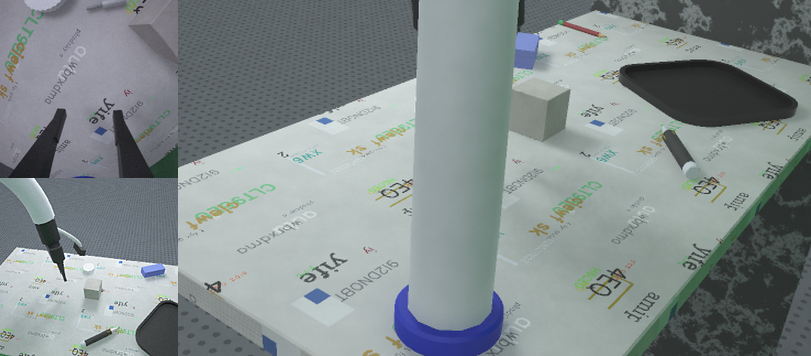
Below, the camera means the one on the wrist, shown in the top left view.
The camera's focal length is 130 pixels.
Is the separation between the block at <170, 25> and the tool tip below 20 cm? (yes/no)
Yes.
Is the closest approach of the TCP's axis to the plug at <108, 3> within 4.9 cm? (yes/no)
No.
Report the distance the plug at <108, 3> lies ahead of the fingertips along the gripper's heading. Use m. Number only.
0.053
